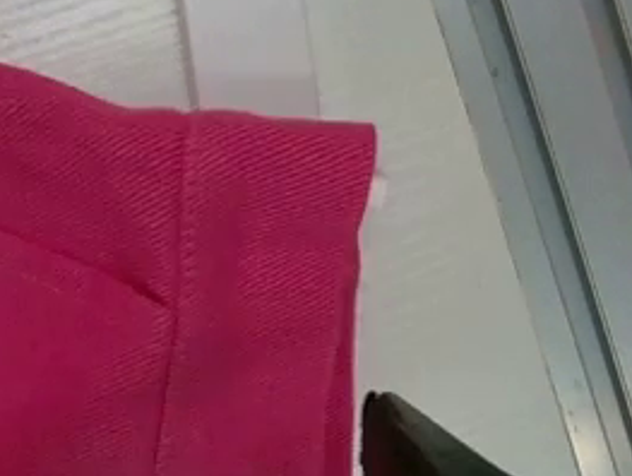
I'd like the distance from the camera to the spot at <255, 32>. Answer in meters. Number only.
0.227
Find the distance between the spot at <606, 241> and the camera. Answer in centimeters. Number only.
26.7
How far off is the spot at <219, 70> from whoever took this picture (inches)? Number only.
8.9
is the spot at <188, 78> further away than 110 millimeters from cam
Yes
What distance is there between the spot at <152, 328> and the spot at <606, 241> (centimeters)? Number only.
12.7
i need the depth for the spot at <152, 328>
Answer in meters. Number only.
0.218
